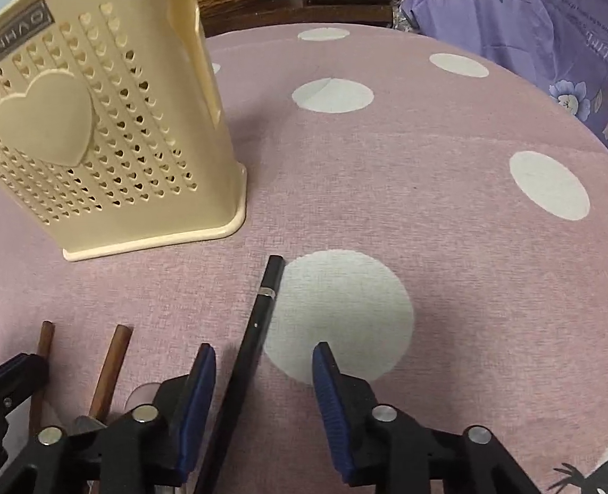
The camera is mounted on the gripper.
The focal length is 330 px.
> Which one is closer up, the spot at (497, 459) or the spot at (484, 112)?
I'd say the spot at (497, 459).
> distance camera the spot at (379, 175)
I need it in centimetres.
Around 19.4 cm.
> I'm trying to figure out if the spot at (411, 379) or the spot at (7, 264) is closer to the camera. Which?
Should be the spot at (411, 379).
